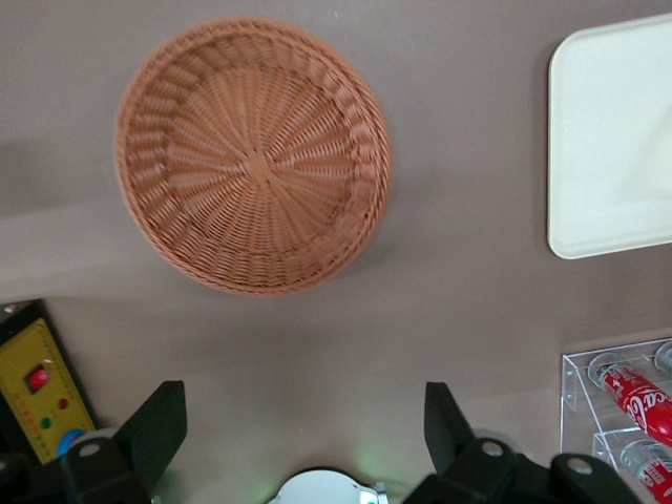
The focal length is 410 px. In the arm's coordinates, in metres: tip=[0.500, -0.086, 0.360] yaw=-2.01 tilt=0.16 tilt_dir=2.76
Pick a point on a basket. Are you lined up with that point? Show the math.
Basket: at (353, 226)
Going straight down, the gripper lands at: (323, 209)
Offset right in the image ≈ 0.035 m
Offset up in the image ≈ -0.015 m
Image right, in the arm's axes = (cos(yaw), sin(yaw)) = (cos(-2.01), sin(-2.01)) = (-0.425, -0.905)
Image up, in the arm's axes = (-sin(yaw), cos(yaw)) = (0.905, -0.425)
Move = offset right × image right + offset up × image up = 0.035 × (-0.425, -0.905) + (-0.015) × (0.905, -0.425) = (-0.028, -0.025) m
Goal = tip + move = (0.500, -0.086) + (-0.028, -0.025) = (0.472, -0.111) m
Distance to move = √((-0.028)² + (-0.025)²) = 0.038 m
Lined up (within 0.02 m)? 0.038 ≥ 0.02, so no
